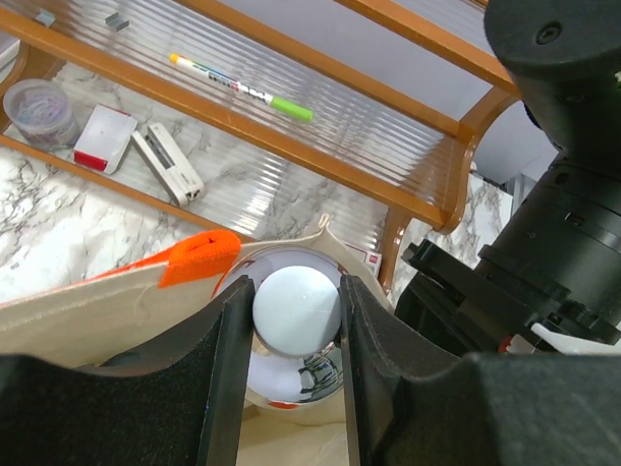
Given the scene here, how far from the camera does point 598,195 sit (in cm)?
15.1

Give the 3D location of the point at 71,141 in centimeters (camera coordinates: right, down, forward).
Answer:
(-27.3, -10.4, 45.8)

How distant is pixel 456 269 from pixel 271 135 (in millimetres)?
246

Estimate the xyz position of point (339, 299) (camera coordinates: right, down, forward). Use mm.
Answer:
(9, 21, 126)

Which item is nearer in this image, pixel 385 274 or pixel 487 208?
pixel 385 274

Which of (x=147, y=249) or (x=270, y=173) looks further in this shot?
(x=270, y=173)

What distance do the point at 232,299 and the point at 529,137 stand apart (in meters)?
0.656

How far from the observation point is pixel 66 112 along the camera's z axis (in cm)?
42.4

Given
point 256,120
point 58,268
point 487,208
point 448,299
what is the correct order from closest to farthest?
1. point 448,299
2. point 256,120
3. point 58,268
4. point 487,208

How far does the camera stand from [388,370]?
0.203 ft

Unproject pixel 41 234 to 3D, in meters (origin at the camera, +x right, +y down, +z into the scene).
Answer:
(-0.287, 0.002, 0.426)

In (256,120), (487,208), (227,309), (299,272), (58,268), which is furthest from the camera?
(487,208)

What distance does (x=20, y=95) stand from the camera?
41.4 centimetres

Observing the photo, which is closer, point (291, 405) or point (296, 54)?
point (291, 405)

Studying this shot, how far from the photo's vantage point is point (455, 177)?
1.357 ft

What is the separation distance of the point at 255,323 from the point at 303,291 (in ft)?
0.059

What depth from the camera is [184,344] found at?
0.083m

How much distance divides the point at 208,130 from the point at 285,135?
0.195 metres

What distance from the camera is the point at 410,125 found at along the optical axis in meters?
0.462

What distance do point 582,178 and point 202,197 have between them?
421 millimetres

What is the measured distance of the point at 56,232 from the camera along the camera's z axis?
1.415 ft

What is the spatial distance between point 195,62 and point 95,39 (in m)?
0.091

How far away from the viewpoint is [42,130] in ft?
1.369
